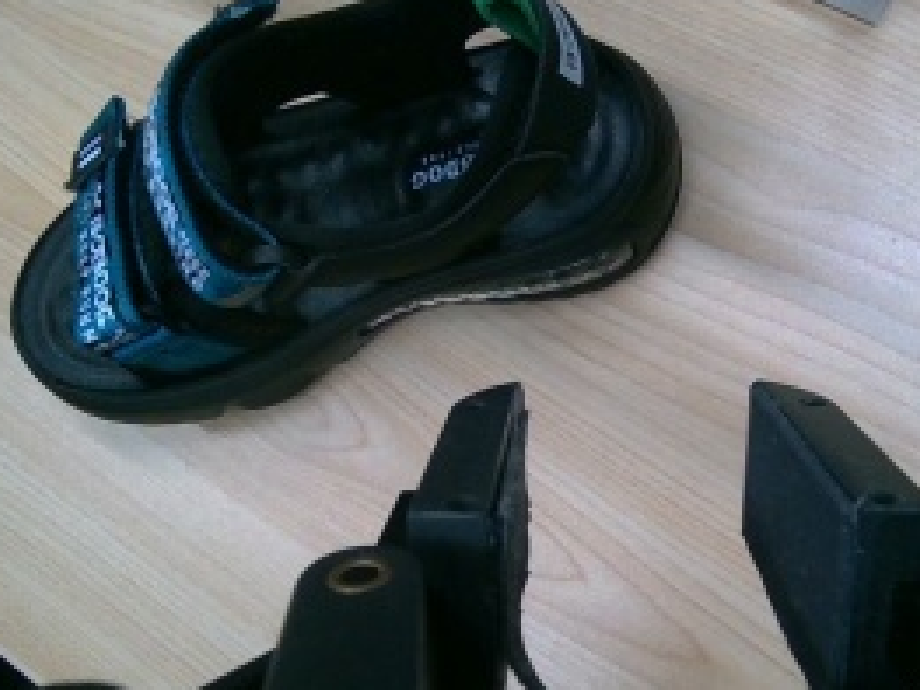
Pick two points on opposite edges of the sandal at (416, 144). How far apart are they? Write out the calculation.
Actual span ≈ 17.9 cm
Edge pixels: (18, 286), (634, 67)
Span in pixels = √((634 - 18)² + (286 - 67)²) = 654 px
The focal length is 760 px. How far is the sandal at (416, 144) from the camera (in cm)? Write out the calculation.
Distance from the camera = focal length × actual span / span in pixels = 760 × 17.9 / 654 = 20.8 cm
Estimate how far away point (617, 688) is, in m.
0.20
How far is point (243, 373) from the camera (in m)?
0.21
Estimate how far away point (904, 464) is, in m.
0.20
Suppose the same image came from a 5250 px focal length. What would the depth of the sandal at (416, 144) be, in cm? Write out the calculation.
Distance from the camera = focal length × actual span / span in pixels = 5250 × 17.9 / 654 = 143.7 cm
